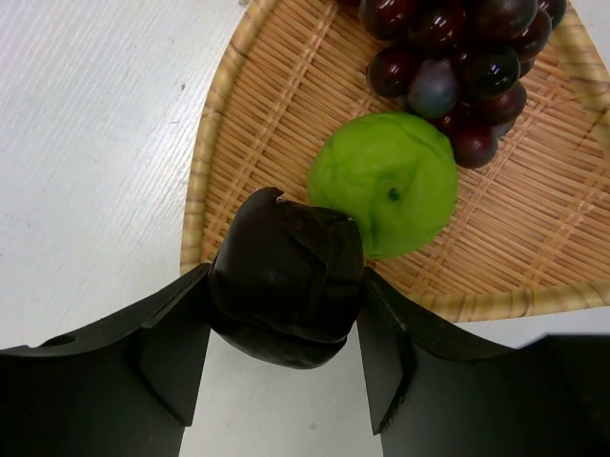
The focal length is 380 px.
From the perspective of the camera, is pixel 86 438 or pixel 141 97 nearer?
pixel 86 438

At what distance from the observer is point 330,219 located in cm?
12.5

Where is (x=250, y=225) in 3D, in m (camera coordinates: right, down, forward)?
(-0.015, -0.002, 0.121)

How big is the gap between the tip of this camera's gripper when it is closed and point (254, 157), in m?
0.07

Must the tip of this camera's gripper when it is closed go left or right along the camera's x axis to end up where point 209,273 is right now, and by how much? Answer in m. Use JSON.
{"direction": "left", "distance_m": 0.026}

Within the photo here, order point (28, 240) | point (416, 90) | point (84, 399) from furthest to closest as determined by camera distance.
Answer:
point (28, 240)
point (416, 90)
point (84, 399)

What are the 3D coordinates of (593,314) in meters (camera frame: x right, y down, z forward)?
(0.185, 0.052, 0.232)

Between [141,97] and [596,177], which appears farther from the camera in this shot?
[141,97]

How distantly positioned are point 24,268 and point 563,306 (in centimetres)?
28.7

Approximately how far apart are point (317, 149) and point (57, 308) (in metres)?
0.18

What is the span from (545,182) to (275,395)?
19.5 cm

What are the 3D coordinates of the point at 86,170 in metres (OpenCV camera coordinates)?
(-0.117, -0.034, 0.206)

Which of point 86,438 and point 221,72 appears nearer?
point 86,438

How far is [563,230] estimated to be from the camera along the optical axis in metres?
0.18

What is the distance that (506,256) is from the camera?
19.3 centimetres

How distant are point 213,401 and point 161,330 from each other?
16.4 centimetres

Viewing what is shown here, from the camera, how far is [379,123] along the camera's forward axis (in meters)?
0.14

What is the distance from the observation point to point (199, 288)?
0.13 meters

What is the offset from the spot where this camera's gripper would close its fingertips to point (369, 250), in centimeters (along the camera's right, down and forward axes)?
(3.5, -0.9, 0.7)

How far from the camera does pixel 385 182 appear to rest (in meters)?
0.14

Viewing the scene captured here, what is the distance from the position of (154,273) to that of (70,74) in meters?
0.12

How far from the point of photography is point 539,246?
188 millimetres

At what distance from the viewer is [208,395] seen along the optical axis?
0.23 meters

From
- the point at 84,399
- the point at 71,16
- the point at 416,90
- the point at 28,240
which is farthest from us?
the point at 28,240

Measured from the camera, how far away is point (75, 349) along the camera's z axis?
2.62 inches

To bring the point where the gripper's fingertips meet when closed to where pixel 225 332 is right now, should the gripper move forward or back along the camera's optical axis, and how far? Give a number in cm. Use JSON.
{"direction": "back", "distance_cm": 2.6}

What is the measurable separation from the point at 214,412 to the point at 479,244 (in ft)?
0.62
